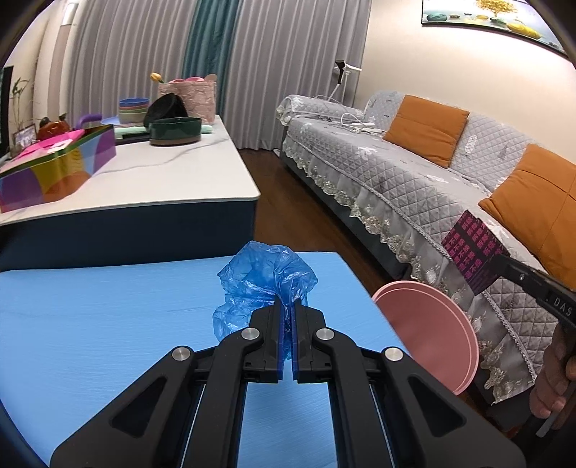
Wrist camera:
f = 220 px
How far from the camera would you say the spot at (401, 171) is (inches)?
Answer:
25.2 inches.
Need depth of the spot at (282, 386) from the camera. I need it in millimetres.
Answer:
180 millimetres.
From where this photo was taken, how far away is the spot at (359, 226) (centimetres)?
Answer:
87.4 centimetres.
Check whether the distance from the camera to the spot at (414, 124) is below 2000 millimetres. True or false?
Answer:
True.
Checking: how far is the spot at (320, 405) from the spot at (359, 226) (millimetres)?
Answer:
779 millimetres.
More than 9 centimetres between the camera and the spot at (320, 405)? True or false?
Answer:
True.
